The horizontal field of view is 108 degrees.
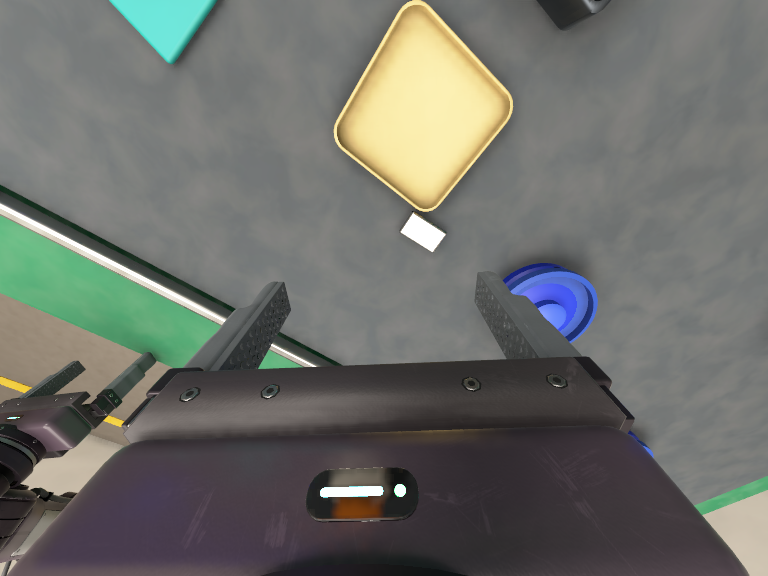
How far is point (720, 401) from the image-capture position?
18.57 inches

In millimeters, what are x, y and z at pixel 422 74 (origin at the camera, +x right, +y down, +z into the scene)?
(36, -197, 256)

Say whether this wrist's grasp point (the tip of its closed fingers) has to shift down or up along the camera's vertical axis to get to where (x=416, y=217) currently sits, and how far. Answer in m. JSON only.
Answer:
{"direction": "up", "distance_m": 0.082}

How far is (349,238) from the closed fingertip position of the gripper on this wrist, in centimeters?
18.4

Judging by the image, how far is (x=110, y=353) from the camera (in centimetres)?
143.4

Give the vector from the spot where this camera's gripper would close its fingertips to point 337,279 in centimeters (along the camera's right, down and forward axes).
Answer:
(-5.8, -1.3, 19.5)

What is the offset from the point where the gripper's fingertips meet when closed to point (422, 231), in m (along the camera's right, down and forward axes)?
(0.046, -0.067, 0.157)

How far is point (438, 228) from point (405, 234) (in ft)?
0.126

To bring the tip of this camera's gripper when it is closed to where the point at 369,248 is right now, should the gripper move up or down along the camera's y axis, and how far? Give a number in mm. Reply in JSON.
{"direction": "up", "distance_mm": 50}

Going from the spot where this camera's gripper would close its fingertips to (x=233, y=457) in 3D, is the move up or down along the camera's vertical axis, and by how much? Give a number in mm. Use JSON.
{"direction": "down", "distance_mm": 31}

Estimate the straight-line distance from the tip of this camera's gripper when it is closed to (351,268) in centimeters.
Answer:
19.3

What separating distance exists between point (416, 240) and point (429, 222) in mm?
25

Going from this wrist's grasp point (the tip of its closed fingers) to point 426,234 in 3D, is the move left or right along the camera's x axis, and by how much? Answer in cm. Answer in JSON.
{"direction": "right", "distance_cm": 5.1}

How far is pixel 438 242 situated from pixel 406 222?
1.78 inches

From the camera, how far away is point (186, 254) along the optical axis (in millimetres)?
341

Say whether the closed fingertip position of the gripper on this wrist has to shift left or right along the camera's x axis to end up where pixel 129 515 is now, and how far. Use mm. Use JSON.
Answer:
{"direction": "left", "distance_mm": 41}

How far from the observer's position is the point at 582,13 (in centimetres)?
21.1

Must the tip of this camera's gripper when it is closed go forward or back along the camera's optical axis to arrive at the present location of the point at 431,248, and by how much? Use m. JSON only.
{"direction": "forward", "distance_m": 0.167}

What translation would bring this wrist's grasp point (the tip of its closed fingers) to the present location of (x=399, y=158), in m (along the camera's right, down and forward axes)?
(0.018, -0.137, 0.125)

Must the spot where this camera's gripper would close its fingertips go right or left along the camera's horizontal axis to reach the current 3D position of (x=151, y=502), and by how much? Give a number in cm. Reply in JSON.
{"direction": "left", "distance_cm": 3.9}
